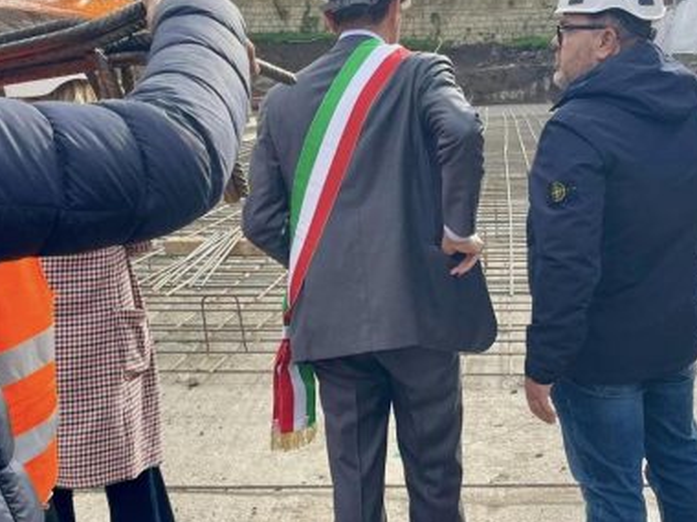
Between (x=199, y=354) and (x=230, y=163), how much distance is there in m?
4.32

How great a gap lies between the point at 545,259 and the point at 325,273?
53 centimetres

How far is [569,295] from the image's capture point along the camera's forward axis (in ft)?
7.76

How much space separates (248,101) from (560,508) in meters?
2.48

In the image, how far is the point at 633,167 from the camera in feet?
7.88

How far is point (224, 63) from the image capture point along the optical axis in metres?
1.28

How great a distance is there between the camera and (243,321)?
578cm

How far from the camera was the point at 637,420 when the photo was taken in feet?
8.21

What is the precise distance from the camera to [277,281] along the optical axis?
22.4 ft

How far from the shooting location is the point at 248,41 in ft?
4.54

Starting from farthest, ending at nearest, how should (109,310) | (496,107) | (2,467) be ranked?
(496,107) > (109,310) > (2,467)

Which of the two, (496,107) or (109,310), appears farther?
(496,107)

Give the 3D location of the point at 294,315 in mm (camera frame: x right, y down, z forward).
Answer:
(-135, 138, 2524)

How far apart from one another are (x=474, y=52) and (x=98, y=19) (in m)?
33.7

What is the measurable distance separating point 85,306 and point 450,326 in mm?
1053

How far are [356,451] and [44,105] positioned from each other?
1.56 meters

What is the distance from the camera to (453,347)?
243 centimetres

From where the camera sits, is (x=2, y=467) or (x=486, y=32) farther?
(x=486, y=32)

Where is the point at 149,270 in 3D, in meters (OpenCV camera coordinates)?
(-1.47, 0.07, 7.50)

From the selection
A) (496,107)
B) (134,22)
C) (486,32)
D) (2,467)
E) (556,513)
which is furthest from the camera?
(486,32)

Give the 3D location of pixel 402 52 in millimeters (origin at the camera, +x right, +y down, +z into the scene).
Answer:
(136, -522, 2515)

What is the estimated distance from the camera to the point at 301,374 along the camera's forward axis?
103 inches
